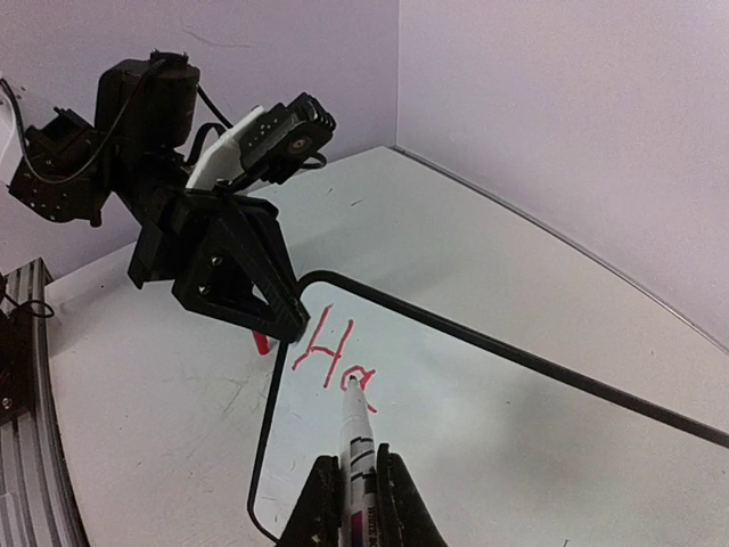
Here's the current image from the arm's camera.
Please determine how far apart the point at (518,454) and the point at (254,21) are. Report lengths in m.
That's roughly 0.648 m.
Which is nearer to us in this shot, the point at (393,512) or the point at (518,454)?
Pretty sure it's the point at (393,512).
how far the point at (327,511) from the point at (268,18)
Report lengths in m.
approx 0.663 m
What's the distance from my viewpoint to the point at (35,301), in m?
The depth is 0.450 m.
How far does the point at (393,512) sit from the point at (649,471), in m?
roughly 0.147 m
